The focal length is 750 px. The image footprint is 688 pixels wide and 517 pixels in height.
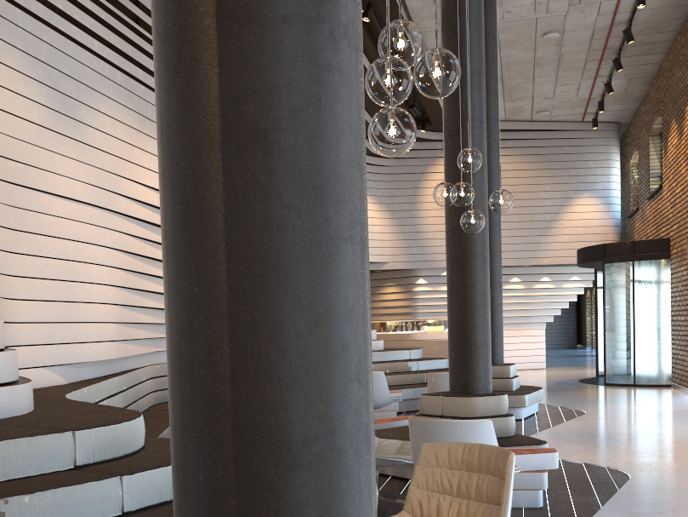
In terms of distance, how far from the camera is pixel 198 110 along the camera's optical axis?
4.11ft

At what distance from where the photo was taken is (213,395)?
1.21m

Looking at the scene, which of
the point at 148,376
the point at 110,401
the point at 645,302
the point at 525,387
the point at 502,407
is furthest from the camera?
the point at 645,302

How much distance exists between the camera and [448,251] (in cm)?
657

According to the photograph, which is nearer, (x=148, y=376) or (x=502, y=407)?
(x=502, y=407)

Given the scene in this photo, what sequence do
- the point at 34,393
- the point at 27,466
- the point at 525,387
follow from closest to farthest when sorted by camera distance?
the point at 27,466, the point at 34,393, the point at 525,387

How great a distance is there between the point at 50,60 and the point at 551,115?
13.9 m

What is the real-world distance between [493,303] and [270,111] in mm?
9768

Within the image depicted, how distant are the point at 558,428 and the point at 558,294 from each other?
37.8 feet

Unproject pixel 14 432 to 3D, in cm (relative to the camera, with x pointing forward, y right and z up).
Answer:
(327, -146, -76)

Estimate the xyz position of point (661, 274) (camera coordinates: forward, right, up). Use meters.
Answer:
(14.01, 5.92, -0.30)

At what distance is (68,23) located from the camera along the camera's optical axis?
6982 millimetres

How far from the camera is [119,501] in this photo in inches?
122

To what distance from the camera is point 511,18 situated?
12.2m

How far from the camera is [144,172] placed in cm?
812

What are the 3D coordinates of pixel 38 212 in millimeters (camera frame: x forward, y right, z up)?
(6344, -2520, 369)

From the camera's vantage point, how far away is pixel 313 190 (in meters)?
1.25

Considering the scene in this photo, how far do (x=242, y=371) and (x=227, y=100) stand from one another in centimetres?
43

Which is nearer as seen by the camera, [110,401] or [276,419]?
[276,419]

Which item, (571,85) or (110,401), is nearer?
(110,401)

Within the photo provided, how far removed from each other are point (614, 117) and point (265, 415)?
751 inches

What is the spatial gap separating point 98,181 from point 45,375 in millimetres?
1969

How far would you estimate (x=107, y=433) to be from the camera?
3437 millimetres
